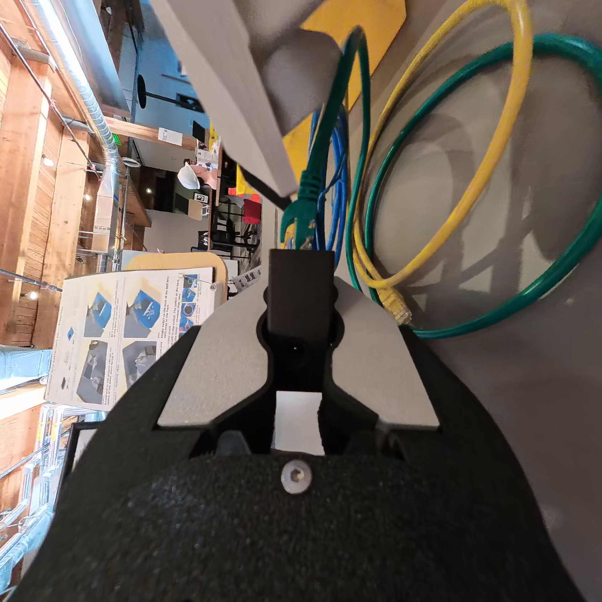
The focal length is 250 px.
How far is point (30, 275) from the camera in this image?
12.996 ft

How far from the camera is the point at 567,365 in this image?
102 mm

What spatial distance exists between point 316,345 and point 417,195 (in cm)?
15.0

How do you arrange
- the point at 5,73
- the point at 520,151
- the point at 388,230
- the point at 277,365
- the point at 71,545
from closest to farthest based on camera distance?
the point at 71,545 < the point at 277,365 < the point at 520,151 < the point at 388,230 < the point at 5,73

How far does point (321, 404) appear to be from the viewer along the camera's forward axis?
8.0cm

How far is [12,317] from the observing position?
314.7cm

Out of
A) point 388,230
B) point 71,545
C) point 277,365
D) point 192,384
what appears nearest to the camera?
point 71,545

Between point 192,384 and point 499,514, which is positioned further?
point 192,384

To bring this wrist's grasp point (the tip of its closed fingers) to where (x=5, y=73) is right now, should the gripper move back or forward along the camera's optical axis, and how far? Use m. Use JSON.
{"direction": "forward", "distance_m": 3.181}

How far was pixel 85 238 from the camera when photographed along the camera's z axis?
16.137ft

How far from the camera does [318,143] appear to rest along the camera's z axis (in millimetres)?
94

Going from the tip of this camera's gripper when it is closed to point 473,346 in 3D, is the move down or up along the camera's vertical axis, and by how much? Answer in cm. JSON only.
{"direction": "down", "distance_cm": 3.4}

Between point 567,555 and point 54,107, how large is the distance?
5.541 metres

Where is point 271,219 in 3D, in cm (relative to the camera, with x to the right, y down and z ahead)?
(-7.2, -20.2, 62.5)

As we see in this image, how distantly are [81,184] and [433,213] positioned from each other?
6350 mm

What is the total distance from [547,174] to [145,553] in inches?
7.01

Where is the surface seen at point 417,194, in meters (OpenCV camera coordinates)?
(0.083, -0.076, 0.181)

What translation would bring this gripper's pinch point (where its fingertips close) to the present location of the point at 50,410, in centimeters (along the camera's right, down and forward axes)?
(-385.2, 170.3, 375.0)

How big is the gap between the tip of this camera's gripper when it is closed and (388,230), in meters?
0.110

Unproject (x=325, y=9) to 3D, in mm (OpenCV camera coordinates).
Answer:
(18, -216, 187)

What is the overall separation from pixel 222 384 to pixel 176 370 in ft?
0.052

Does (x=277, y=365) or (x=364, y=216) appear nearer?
(x=277, y=365)

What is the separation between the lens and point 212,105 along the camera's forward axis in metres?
0.067

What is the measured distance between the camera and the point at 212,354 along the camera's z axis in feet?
0.266

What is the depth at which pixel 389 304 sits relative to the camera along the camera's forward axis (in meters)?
0.188

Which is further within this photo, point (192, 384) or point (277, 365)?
point (277, 365)

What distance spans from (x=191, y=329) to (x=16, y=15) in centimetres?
580.9
